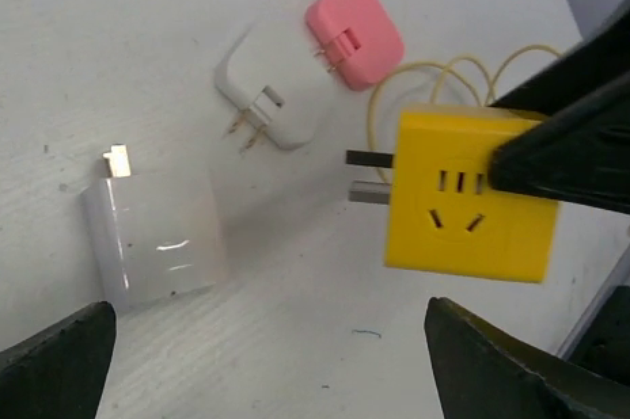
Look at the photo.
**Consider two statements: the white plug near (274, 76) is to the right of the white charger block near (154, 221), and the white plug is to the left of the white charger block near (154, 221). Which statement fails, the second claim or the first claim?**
The second claim

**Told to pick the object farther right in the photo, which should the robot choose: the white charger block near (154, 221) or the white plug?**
The white plug

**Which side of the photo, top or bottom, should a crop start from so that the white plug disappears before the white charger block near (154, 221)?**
Top

